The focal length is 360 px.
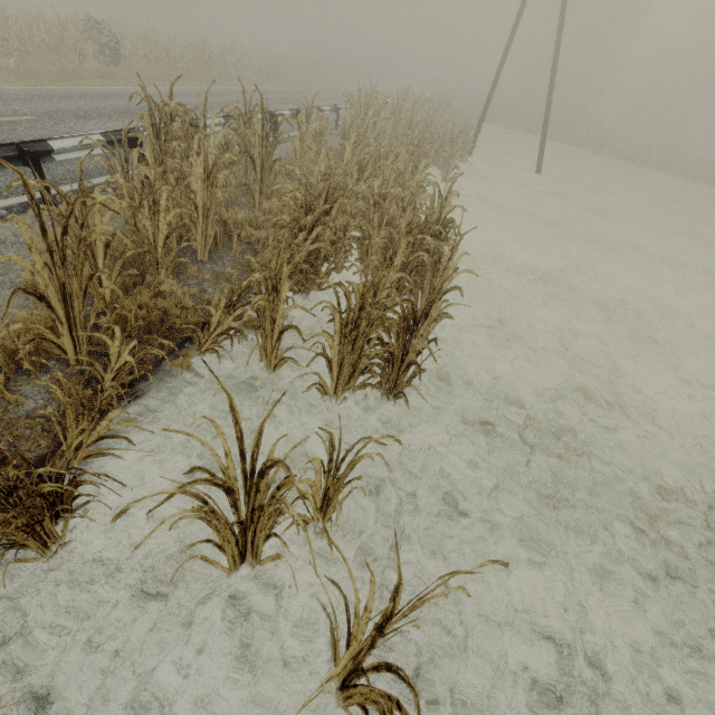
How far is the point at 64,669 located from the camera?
2.26 m

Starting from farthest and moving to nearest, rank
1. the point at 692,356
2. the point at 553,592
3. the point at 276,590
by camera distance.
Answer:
the point at 692,356 → the point at 553,592 → the point at 276,590

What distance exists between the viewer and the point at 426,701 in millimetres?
2477

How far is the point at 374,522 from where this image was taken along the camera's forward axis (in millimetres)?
3365

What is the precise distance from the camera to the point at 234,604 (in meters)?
2.67

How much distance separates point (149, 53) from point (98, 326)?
22.3 m

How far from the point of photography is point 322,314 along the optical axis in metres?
5.79

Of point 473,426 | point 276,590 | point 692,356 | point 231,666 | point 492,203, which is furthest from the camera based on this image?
point 492,203

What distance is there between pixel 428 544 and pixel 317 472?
1.59 meters

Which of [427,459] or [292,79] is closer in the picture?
[427,459]

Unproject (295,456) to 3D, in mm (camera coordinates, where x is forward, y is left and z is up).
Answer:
(3727, 646, -1031)

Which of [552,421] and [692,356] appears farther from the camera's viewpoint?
[692,356]

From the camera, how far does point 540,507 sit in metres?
3.85

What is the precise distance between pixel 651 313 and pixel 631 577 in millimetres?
7542

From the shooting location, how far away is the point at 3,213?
5.20 metres

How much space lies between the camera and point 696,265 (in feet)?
41.7

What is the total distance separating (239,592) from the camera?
2.74m

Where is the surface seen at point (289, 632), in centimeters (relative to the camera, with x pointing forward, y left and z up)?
(261, 49, -201)

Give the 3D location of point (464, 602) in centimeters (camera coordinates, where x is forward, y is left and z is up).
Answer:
(299, -89, -205)

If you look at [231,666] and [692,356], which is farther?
[692,356]

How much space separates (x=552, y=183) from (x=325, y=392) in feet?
72.7

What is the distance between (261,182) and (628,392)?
24.2 feet
